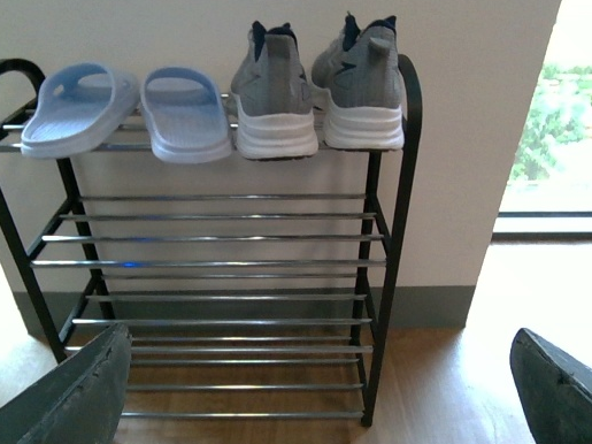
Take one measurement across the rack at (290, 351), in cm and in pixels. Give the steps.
Physical span ~ 50.8 cm
Edge pixels: (6, 243), (402, 240)
Span in pixels = sqrt((402 - 6)**2 + (243 - 240)**2) = 396 px
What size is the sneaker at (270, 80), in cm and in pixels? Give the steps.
Physical span ~ 12.9 cm
Edge pixels: (265, 28), (278, 157)
Span in pixels = sqrt((278 - 265)**2 + (157 - 28)**2) = 130 px
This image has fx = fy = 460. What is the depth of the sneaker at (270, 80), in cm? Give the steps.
Distance = focal length * physical span / span in pixels = 460 * 12.9 / 130 = 45.6 cm
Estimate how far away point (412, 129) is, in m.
0.48
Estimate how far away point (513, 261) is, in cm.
120.4
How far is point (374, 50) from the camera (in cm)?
44.3
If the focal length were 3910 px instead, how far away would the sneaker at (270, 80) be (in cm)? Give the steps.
Distance = focal length * physical span / span in pixels = 3910 * 12.9 / 130 = 388.0 cm
